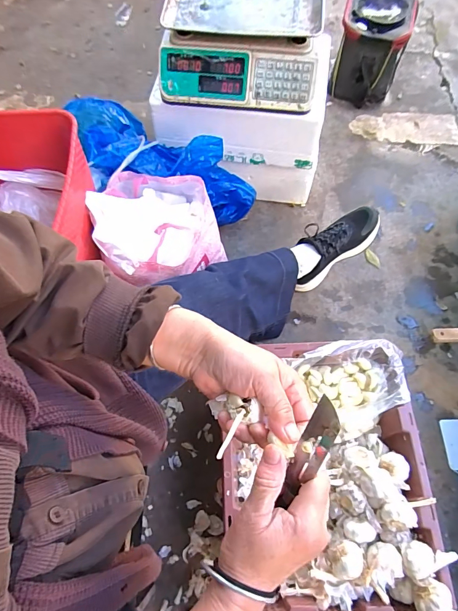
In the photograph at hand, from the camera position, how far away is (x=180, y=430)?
753mm

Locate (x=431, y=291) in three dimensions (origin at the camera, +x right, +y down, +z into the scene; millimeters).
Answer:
(524, -28, 928)

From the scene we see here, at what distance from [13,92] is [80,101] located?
455 mm

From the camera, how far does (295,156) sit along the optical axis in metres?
0.907

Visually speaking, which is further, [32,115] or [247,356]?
[32,115]

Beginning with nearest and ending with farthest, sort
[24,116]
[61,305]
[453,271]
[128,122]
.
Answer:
[61,305]
[24,116]
[453,271]
[128,122]

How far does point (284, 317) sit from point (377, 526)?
17.76 inches

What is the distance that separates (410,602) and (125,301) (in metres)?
0.619

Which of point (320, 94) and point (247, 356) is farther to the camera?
point (320, 94)

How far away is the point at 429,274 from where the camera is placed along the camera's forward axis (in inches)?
37.53

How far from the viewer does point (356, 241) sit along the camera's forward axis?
0.835 meters

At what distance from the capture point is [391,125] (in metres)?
1.221

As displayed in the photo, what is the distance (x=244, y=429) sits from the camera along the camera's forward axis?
0.277m

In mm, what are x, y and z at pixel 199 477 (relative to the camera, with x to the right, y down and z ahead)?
(-62, 369, 702)

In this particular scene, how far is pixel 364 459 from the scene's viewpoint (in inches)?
23.47

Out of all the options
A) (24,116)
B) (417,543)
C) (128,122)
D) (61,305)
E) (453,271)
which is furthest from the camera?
(128,122)

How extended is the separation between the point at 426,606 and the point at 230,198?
2.867ft

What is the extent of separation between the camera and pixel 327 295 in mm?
919

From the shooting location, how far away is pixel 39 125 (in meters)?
0.726

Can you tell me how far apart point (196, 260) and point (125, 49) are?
110.5cm

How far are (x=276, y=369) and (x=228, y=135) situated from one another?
2.447ft

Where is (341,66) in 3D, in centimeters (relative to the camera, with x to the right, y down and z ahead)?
(35.1, -72.4, 122.8)

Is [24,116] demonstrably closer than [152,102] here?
Yes
